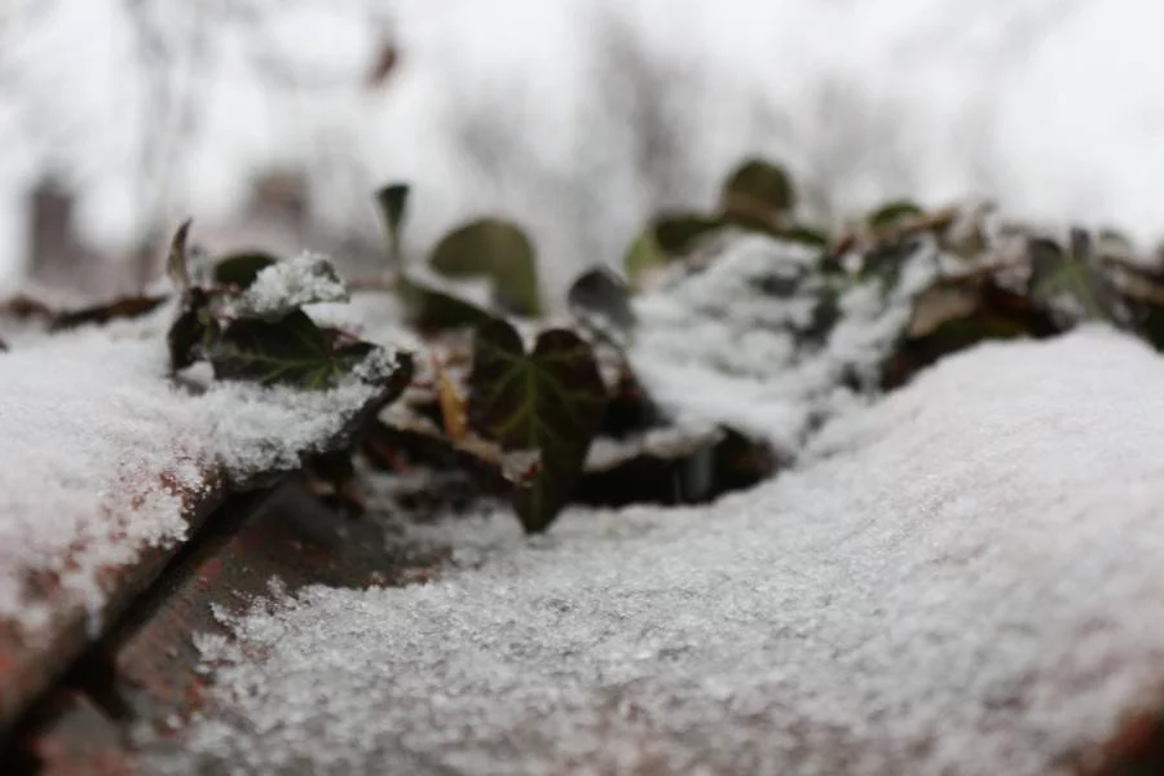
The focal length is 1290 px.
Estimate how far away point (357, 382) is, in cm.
31.3
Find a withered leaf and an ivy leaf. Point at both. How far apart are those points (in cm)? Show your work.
Withered leaf: at (602, 300), depth: about 38.5 cm
Ivy leaf: at (537, 409), depth: about 34.4 cm
Difference in the image plane: about 3.7 cm
Depth difference = 38.5 - 34.4 = 4.1 cm
Distance = sqrt(difference in the image plane^2 + depth difference^2) = sqrt(3.7^2 + 4.1^2) = 5.5 cm
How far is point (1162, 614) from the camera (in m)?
0.225
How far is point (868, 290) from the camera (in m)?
0.411
